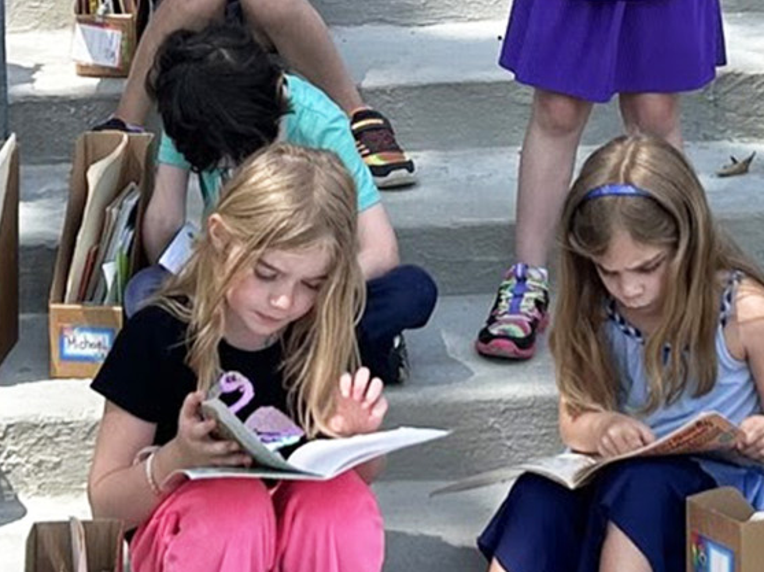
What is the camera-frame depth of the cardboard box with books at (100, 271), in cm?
412.5
